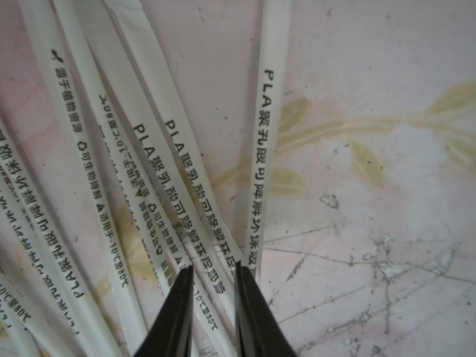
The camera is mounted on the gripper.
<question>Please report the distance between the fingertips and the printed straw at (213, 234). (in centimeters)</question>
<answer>2.3 centimeters</answer>
